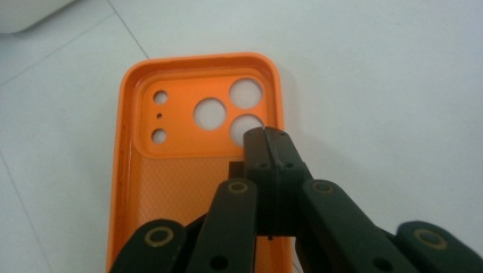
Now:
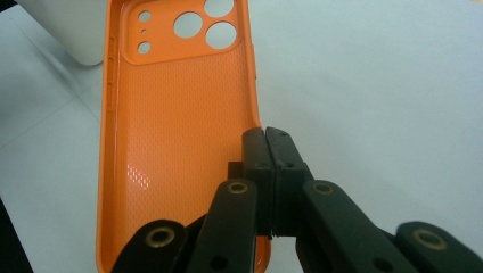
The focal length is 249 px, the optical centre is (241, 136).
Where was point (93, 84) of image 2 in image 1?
[11, 78]
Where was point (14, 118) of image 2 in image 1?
out of view
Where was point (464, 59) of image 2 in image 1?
out of view
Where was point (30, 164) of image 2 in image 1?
out of view
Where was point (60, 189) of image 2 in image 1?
out of view
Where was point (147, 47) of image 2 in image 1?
moved
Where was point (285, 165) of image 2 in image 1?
on the gripper
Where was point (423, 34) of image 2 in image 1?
out of view
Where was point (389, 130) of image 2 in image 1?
out of view
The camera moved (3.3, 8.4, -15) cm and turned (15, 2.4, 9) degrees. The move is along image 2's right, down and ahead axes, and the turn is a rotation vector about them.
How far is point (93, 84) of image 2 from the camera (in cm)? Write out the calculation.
In image 1: (11, 78)
Lens distortion: small
Corrected for the turn = (11, 78) rotated by (-15, -2.4, -9) degrees = (-9, 181)
Shift in x = -9 - 93 = -102 px
Pixels from centre = -9 - 241 = -250 px
Depth = (focal length × move right - pixels from centre × move ahead) / shift = (249 × 3.3 - (-250) × (-15)) / (-102) = (821.7 - 3750) / (-102) = -2928.3 / (-102) = 28.7 cm
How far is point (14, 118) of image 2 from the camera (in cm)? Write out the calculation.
In image 1: out of view, so can't triangulate
Depth by eye ≈ 27.4 cm
